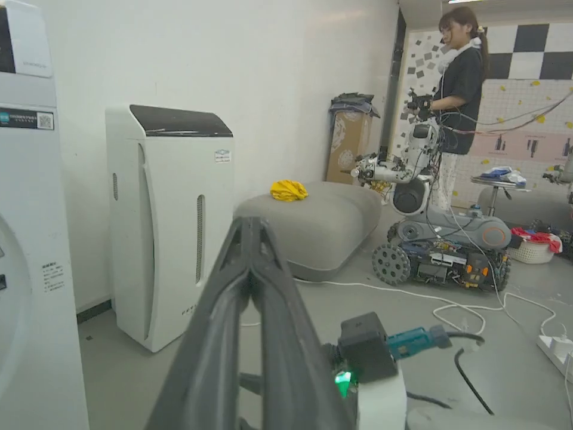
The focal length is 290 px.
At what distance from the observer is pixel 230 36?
1346 millimetres

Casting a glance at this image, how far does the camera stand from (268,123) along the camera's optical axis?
5.747 feet

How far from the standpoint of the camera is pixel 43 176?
37.8 centimetres

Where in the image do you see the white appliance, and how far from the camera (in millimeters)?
[169, 209], 802 millimeters

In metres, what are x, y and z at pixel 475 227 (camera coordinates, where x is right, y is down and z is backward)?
(0.894, 0.061, -1.467)

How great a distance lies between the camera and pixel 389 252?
4.992ft

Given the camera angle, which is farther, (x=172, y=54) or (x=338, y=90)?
(x=338, y=90)

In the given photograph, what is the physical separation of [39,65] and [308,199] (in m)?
1.345

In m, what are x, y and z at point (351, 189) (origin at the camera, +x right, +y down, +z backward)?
(0.420, -0.172, -1.986)

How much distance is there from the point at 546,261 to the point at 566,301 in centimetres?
55.7

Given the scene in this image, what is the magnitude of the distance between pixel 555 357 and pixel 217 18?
1854 millimetres

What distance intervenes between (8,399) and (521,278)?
2.163 meters

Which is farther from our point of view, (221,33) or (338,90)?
(338,90)

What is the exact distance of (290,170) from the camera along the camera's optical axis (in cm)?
210.3

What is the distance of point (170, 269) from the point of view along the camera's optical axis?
0.848 metres

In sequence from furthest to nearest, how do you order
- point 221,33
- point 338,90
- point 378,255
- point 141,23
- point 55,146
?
1. point 338,90
2. point 378,255
3. point 221,33
4. point 141,23
5. point 55,146

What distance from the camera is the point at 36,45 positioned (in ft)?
1.144

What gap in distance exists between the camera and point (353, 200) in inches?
68.68
